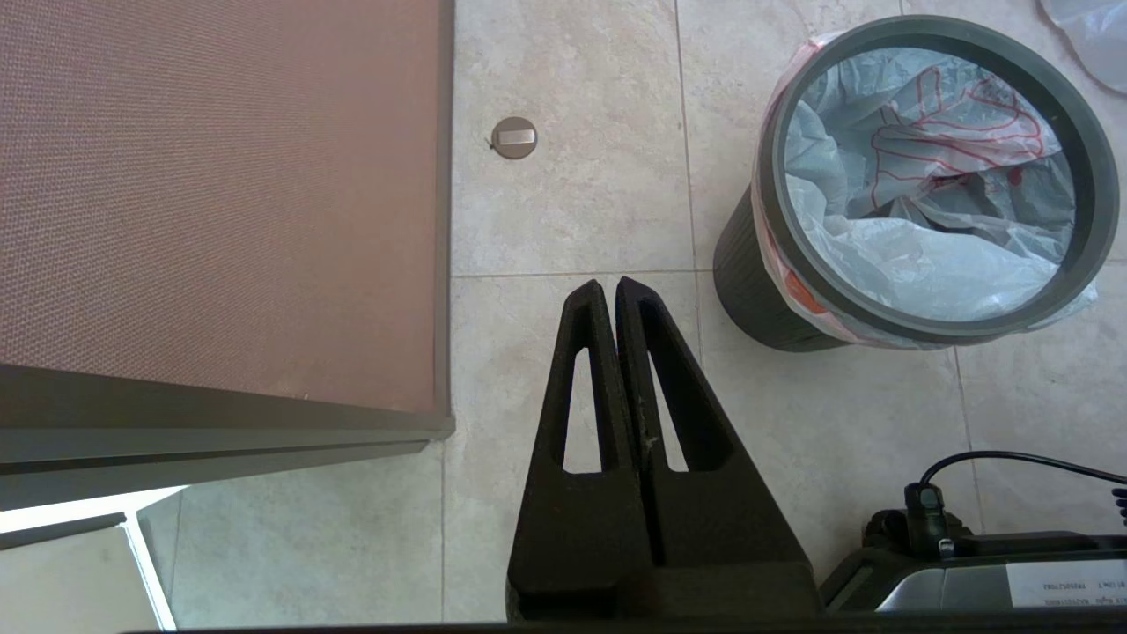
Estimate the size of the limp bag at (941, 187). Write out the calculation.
True span ≈ 22.2 cm
Opposite edges: (786, 136), (1071, 231)
Span in pixels = √((1071 - 786)² + (231 - 136)²) = 300 px
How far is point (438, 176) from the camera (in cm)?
67.0
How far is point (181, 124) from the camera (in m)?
0.230
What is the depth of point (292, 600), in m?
0.633
